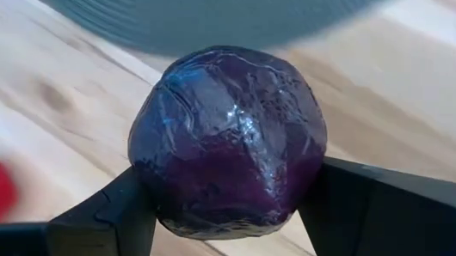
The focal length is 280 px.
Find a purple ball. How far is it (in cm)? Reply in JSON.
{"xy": [228, 139], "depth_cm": 7.2}
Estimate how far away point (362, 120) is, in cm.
15.6
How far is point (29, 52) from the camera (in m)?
0.23
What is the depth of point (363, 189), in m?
0.07
